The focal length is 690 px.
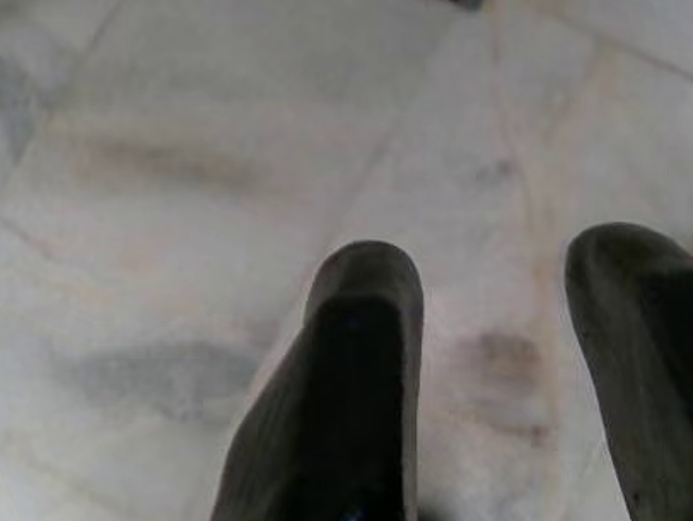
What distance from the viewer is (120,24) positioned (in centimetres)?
76.3

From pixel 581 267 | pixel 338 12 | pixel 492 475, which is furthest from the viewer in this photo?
pixel 338 12

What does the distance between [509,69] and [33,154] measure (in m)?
0.501

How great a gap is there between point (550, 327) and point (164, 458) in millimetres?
391

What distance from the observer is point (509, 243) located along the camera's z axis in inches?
26.22

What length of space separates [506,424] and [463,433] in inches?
1.63

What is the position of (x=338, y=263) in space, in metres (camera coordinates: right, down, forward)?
(-0.001, 0.001, 0.119)

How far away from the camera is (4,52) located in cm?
77.9

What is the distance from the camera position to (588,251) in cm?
9.2

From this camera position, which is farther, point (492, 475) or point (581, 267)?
point (492, 475)

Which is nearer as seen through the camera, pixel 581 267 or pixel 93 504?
pixel 581 267

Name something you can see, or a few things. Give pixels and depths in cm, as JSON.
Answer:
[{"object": "tiled floor", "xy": [133, 217], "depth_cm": 72.3}]

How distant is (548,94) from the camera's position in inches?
27.00

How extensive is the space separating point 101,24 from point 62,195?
0.188m

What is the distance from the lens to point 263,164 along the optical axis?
0.712 metres

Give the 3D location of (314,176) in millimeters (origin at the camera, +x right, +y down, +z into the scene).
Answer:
(-29, -84, 703)

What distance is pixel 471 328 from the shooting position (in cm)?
65.7

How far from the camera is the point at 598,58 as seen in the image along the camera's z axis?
0.685 m
